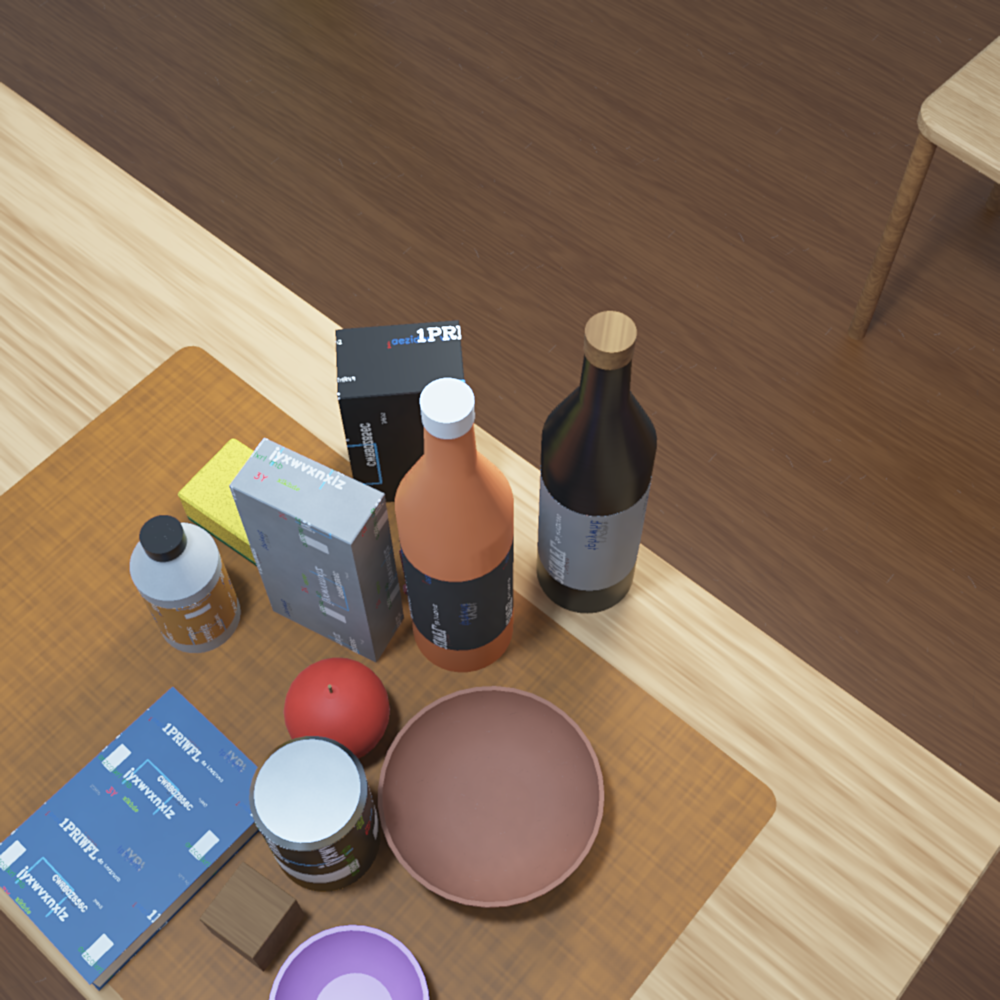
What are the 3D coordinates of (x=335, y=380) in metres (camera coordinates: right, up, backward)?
(-0.139, 0.101, -1.122)

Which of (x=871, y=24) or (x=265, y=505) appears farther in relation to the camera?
(x=871, y=24)

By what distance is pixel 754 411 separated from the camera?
6.681 feet

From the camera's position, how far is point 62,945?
868mm

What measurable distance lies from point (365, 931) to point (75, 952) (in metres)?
0.190

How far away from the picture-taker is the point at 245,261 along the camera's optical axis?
118.8 cm

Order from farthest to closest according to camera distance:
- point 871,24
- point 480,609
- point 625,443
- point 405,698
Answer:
point 871,24, point 405,698, point 480,609, point 625,443

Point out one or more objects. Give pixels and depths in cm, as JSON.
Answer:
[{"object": "box", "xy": [321, 548], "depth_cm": 86.0}]

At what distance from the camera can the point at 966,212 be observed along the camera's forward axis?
223.7 cm

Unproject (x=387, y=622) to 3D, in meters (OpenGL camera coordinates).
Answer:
(-0.082, -0.090, -0.973)

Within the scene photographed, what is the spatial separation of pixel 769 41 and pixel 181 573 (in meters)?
1.918

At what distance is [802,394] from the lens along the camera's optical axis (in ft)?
6.731

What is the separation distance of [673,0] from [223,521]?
186.0 centimetres

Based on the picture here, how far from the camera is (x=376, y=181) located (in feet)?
7.482

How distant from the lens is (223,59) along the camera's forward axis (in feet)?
7.987

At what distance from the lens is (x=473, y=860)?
2.993ft

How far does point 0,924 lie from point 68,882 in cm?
88.1

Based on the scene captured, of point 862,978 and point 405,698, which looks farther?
point 405,698
